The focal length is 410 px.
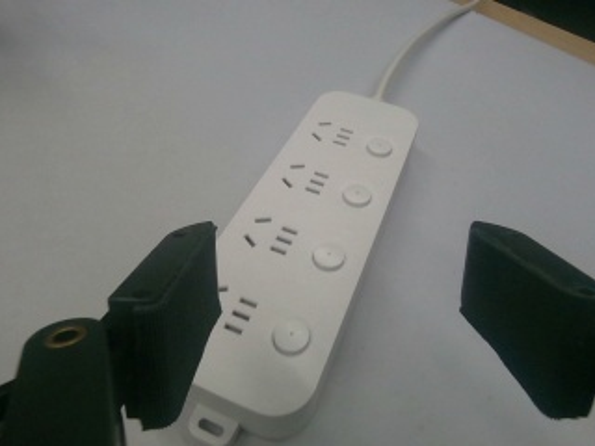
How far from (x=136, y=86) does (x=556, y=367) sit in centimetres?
32.3

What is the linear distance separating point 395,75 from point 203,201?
8.08 inches

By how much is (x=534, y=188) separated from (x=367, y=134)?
123 mm

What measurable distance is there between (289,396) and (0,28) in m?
0.409

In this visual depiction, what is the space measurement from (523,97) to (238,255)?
0.290 metres

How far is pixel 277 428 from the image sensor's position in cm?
15.1

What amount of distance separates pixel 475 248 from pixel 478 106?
0.890 ft

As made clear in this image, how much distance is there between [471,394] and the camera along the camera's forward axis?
0.180m

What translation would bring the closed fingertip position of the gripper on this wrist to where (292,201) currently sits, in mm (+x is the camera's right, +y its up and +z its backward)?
(-11, 17, -92)

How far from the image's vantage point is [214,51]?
0.352m

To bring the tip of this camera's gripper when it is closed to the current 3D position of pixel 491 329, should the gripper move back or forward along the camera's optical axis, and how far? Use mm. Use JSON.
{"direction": "back", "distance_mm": 23}

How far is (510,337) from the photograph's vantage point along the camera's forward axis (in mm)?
84

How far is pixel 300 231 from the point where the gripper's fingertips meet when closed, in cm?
8.1

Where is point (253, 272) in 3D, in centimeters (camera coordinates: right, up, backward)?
(-1.9, -2.1, -17.7)

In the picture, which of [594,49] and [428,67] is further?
[594,49]

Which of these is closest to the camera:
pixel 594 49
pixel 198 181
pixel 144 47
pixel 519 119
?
pixel 198 181

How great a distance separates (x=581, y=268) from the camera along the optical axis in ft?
0.752

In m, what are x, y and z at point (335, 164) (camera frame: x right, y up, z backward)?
(0.021, 0.032, -0.224)

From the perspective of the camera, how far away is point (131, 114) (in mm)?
290

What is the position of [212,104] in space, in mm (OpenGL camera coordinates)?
(-64, 89, -303)

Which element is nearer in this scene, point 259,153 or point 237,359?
point 237,359

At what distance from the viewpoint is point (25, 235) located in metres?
0.219

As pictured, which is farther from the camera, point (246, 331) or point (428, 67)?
point (428, 67)

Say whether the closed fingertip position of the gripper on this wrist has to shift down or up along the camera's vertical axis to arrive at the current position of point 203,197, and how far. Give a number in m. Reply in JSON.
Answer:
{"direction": "up", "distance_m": 0.022}

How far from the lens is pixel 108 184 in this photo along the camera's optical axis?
0.246 meters

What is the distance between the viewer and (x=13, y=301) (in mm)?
194

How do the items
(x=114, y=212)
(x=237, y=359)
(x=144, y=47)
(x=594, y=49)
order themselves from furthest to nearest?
(x=594, y=49), (x=144, y=47), (x=114, y=212), (x=237, y=359)
